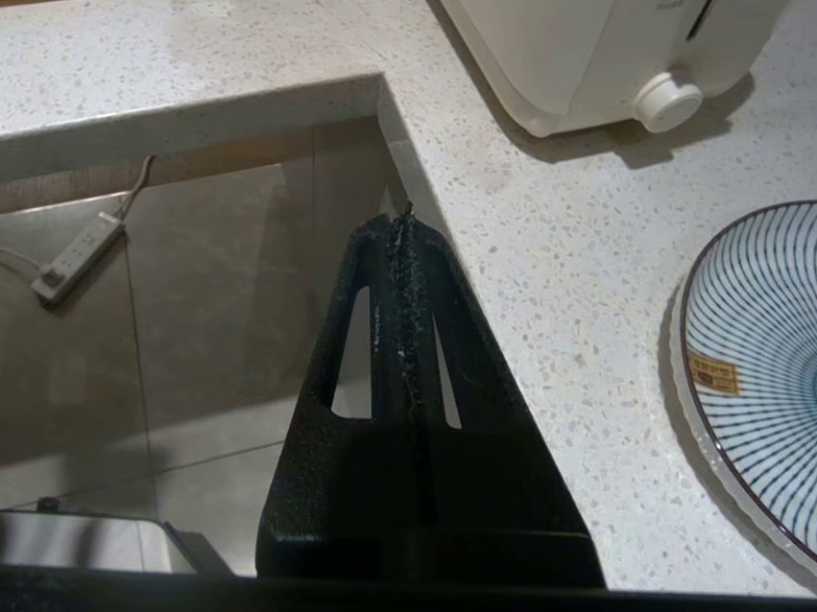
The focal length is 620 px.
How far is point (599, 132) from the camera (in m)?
0.35
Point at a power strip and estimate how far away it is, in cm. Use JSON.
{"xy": [65, 270], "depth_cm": 122.5}
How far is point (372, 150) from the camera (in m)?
0.44
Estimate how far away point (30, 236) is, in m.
1.30
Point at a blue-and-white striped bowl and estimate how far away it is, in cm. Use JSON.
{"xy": [812, 298], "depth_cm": 29.2}
